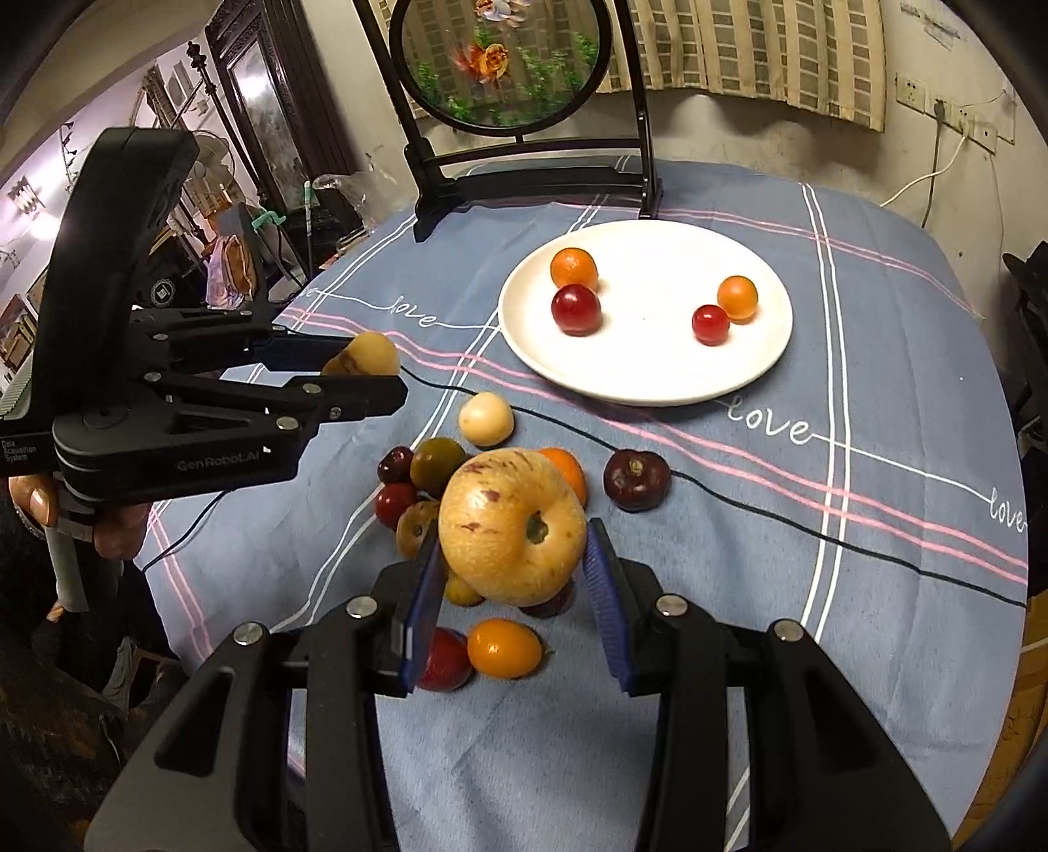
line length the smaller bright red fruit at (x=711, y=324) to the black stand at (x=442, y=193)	19 inches.
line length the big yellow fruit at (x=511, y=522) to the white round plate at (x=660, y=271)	14 inches.
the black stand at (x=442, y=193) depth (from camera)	22 inches.
